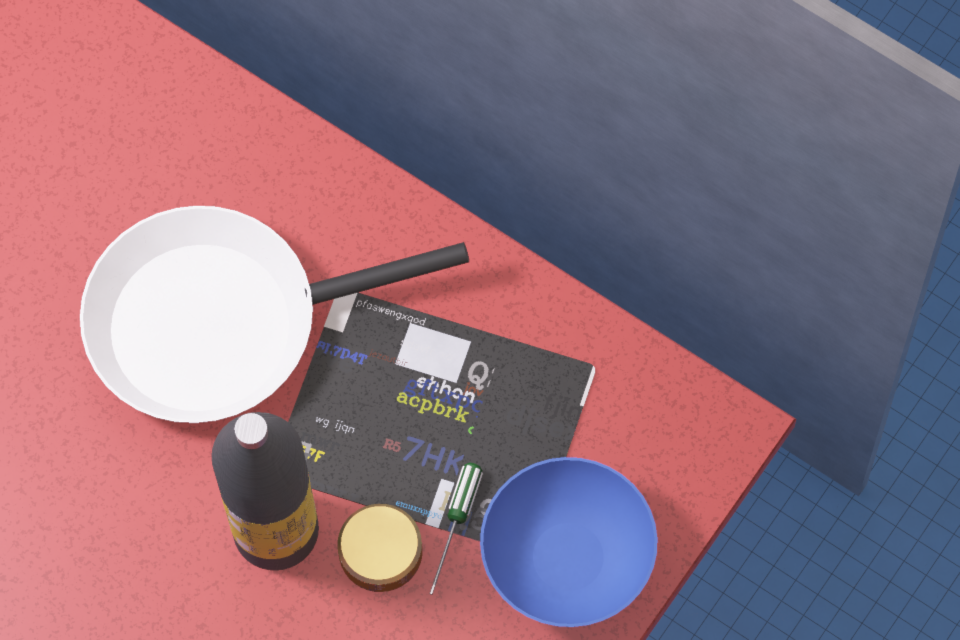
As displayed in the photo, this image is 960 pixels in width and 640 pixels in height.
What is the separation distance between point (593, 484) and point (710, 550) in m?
0.97

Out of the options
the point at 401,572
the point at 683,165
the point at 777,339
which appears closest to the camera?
the point at 401,572

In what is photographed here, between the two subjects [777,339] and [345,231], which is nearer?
[345,231]

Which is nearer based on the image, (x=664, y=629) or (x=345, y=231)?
(x=345, y=231)

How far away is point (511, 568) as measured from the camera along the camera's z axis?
3.24 metres

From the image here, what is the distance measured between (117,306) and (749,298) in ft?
2.87

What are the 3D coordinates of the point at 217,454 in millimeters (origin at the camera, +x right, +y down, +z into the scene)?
(-249, 127, 3047)

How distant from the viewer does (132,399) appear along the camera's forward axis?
329.2cm

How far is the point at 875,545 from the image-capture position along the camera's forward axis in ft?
13.78

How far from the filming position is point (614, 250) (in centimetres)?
402.7

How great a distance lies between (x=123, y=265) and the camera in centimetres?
336.2

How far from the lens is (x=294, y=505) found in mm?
3105

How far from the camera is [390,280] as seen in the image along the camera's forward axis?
3.31 metres

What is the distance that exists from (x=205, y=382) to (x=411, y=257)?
9.86 inches

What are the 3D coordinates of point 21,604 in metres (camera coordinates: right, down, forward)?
(-0.464, 0.288, 3.252)

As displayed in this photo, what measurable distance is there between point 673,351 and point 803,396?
736 millimetres

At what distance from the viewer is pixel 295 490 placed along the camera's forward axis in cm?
307.3
